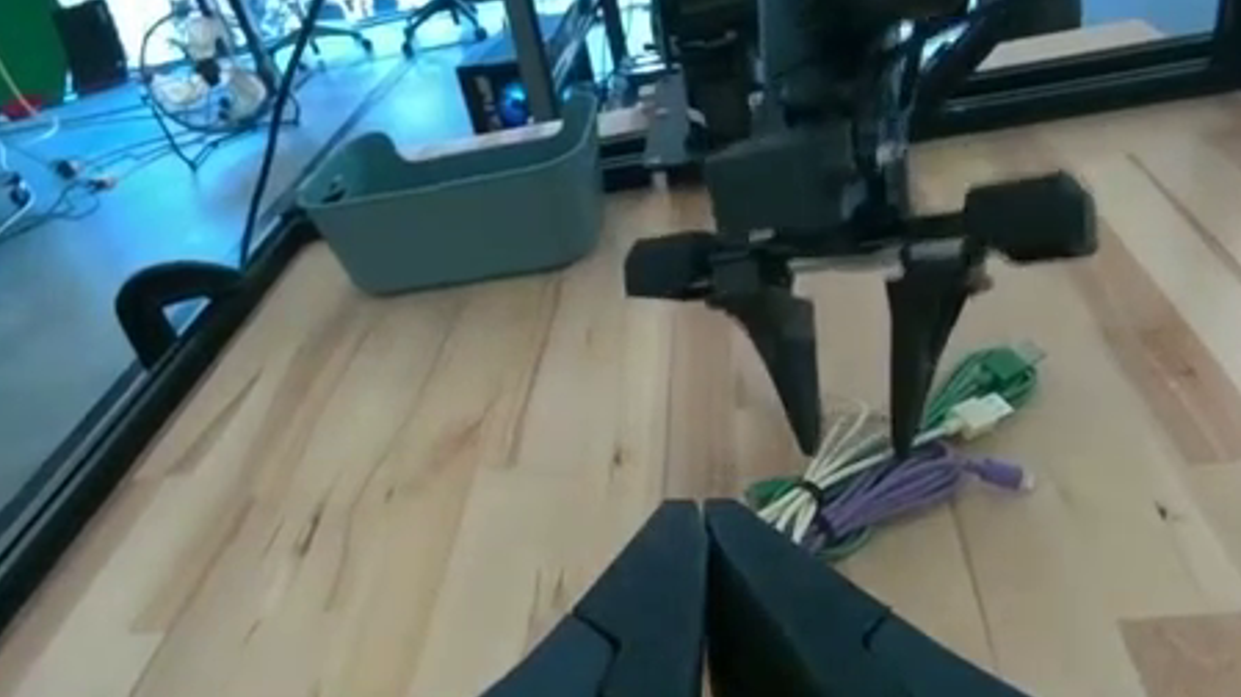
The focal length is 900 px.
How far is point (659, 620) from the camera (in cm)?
7.3
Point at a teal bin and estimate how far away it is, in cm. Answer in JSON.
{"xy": [465, 217], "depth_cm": 61.1}
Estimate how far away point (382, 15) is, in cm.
479.2
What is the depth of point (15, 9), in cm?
436.9
